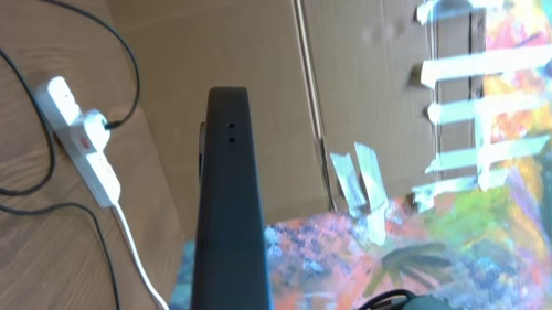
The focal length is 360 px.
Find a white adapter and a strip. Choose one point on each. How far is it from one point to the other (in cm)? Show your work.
White adapter: at (82, 132), depth ≈ 48.8 cm
Strip: at (497, 61), depth ≈ 88.5 cm
Difference across the image ≈ 90.5 cm
Depth difference = 88.5 - 48.8 = 39.7 cm
Straight-line distance = √(difference across the image² + depth difference²) = √(90.5² + 39.7²) = 98.8 cm
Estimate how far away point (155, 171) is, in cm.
91.2
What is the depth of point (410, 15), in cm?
84.9
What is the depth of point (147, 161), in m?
0.872
